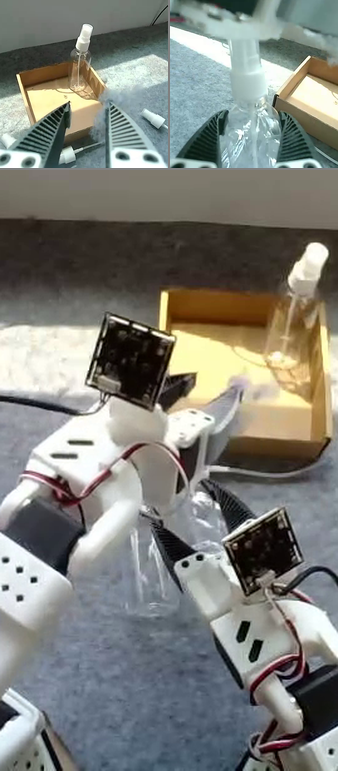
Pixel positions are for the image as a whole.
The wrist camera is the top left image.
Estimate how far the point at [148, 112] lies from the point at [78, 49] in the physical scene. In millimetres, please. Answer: Close to 185 mm.
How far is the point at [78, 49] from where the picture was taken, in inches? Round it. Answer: 11 in.
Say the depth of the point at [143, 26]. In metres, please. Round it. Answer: About 0.60 m.
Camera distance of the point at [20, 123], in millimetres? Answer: That's 283 mm.
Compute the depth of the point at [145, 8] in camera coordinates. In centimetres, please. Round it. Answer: Close to 54 cm.
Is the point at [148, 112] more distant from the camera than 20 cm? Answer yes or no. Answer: Yes.
